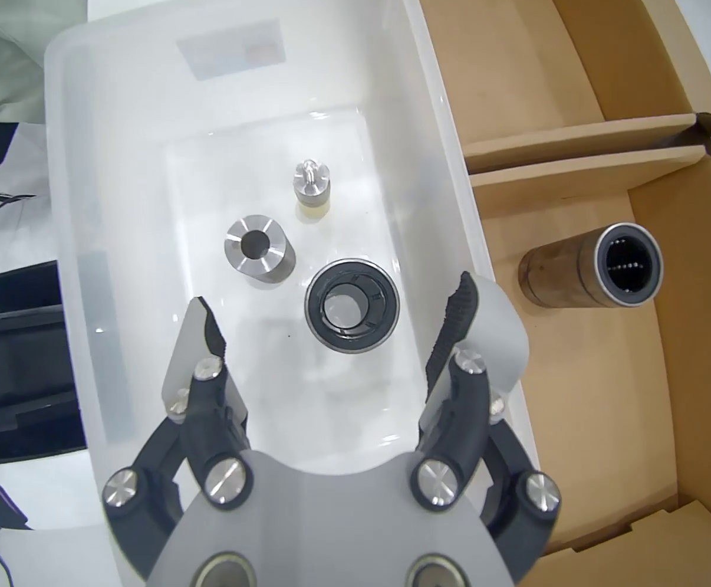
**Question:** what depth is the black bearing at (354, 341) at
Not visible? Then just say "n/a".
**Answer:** 150 mm from the camera.

